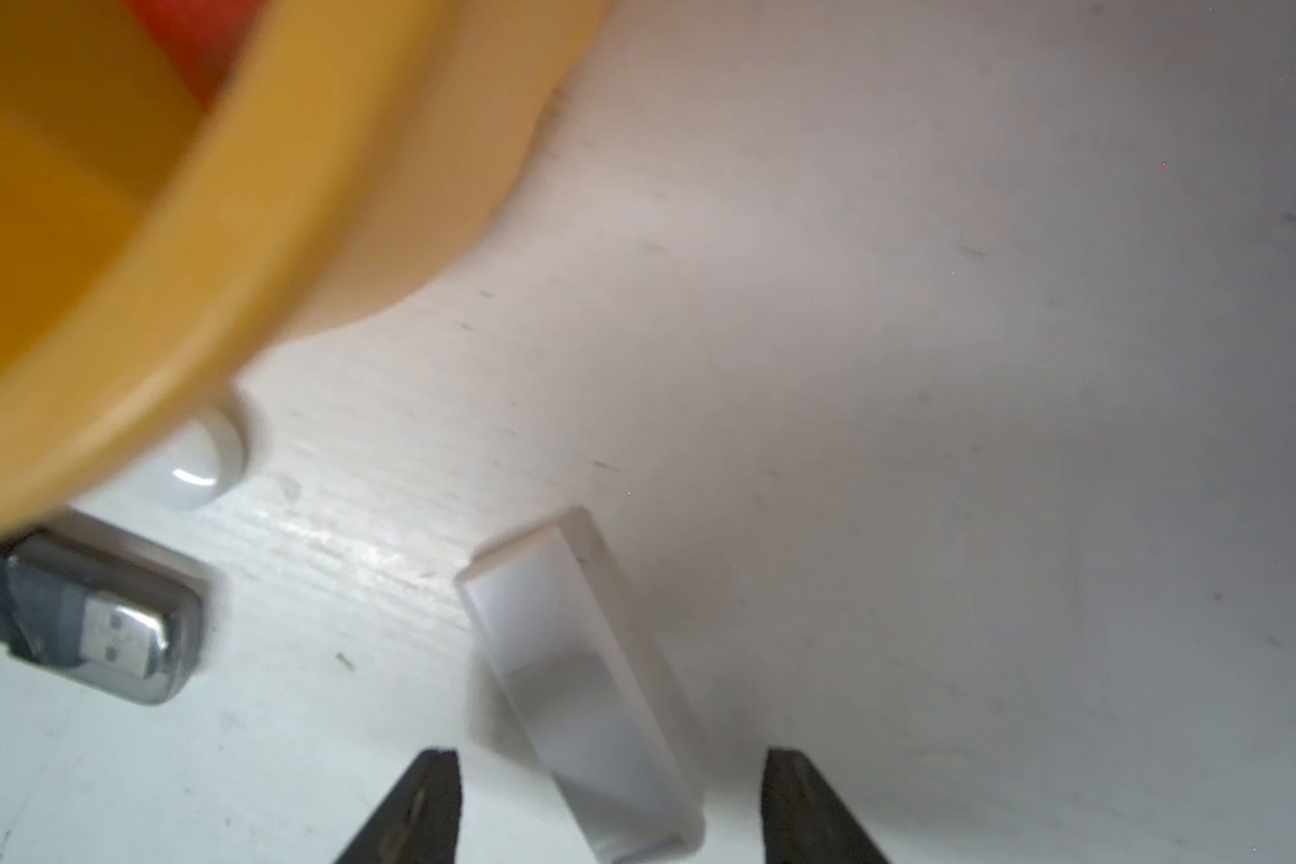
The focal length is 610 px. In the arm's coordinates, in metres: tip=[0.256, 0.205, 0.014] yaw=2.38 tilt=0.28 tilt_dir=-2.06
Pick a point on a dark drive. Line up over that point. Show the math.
Dark drive: at (101, 641)
Spot straight below the gripper: (598, 760)
Gap right in the image ≈ -0.080 m
Gap up in the image ≈ 0.019 m
Image right, in the arm's axes = (cos(yaw), sin(yaw)) = (cos(2.38), sin(2.38)) = (-0.724, 0.690)
Image up, in the arm's axes = (-sin(yaw), cos(yaw)) = (-0.690, -0.724)
Move = gap right · image right + gap up · image up = -0.080 · (-0.724, 0.690) + 0.019 · (-0.690, -0.724) = (0.045, -0.069) m
New position = tip + move = (0.256, 0.205) + (0.045, -0.069) = (0.301, 0.136) m
Distance to move = √(0.045² + (-0.069)²) = 0.082 m
Lined up before moving (within 0.02 m)? 0.082 ≥ 0.02, so no
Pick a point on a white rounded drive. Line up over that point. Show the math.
White rounded drive: at (199, 458)
Spot straight below the gripper: (598, 760)
Gap right in the image ≈ -0.063 m
Gap up in the image ≈ 0.047 m
Image right, in the arm's axes = (cos(yaw), sin(yaw)) = (cos(2.38), sin(2.38)) = (-0.724, 0.690)
Image up, in the arm's axes = (-sin(yaw), cos(yaw)) = (-0.690, -0.724)
Move = gap right · image right + gap up · image up = -0.063 · (-0.724, 0.690) + 0.047 · (-0.690, -0.724) = (0.013, -0.077) m
New position = tip + move = (0.256, 0.205) + (0.013, -0.077) = (0.269, 0.128) m
Distance to move = √(0.013² + (-0.077)²) = 0.078 m
Lined up before moving (within 0.02 m)? 0.078 ≥ 0.02, so no
